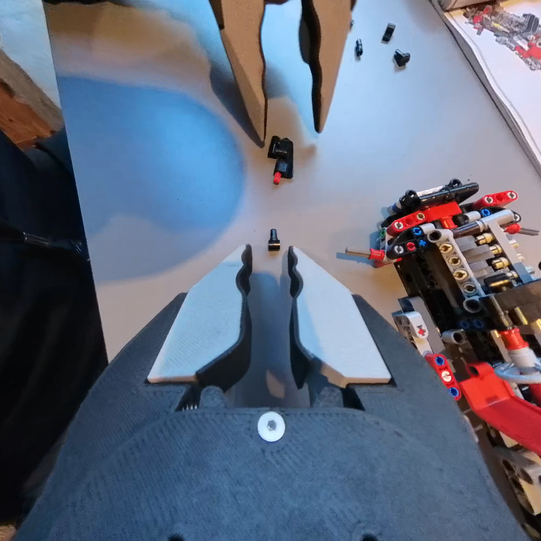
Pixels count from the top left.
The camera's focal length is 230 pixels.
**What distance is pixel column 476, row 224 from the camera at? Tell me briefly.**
The depth at pixel column 476, row 224 is 134 mm.

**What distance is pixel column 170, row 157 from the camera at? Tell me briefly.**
The depth at pixel column 170, row 157 is 184 mm.

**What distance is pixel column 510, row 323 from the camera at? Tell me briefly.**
The depth at pixel column 510, row 323 is 100 mm.

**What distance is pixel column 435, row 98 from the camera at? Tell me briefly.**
The depth at pixel column 435, row 98 is 205 mm.

